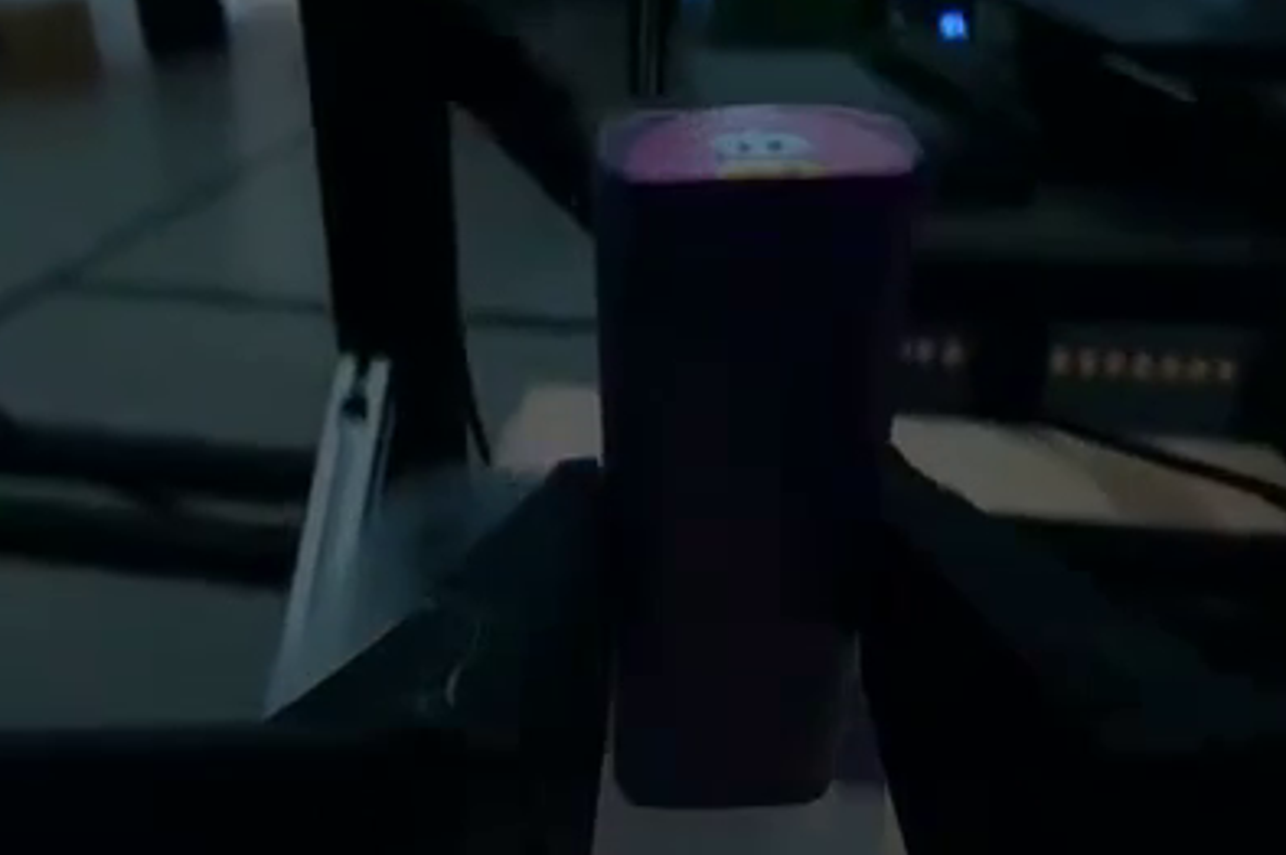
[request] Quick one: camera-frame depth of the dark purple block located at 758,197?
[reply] 8 cm
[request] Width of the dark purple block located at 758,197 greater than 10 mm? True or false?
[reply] true
